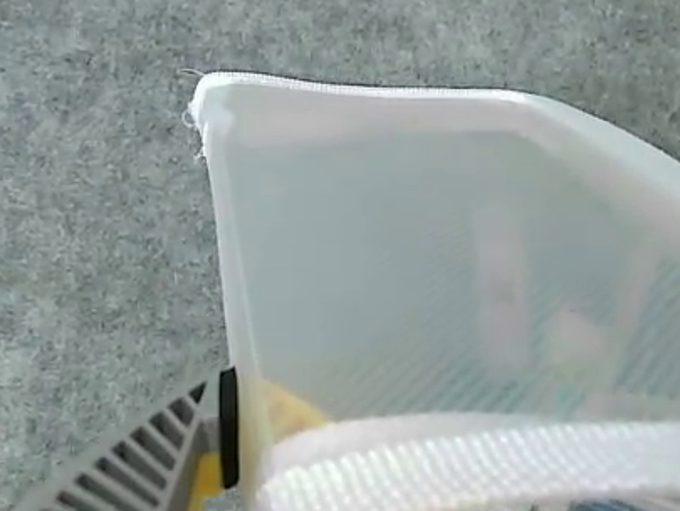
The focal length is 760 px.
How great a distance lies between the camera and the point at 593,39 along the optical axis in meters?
0.303

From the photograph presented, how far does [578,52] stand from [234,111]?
0.442 ft

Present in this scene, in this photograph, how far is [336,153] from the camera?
0.722 feet

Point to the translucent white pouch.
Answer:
(472, 301)

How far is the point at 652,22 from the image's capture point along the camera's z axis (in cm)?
30.8

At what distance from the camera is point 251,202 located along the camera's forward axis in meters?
0.209

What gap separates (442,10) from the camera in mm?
292

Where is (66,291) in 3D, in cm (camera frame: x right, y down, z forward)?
(-9.5, 1.3, 25.9)

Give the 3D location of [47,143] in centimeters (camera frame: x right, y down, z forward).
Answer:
(-10.2, -3.9, 26.1)

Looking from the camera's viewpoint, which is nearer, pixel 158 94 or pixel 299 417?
pixel 299 417

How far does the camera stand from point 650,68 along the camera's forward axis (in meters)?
0.307

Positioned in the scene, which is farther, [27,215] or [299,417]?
[27,215]

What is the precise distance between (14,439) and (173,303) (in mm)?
71

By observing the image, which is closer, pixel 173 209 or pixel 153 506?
pixel 153 506

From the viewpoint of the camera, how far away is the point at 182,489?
82 millimetres

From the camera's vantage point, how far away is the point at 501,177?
0.227 metres

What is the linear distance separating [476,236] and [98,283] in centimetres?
13.1

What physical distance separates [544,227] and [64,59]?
0.172 m
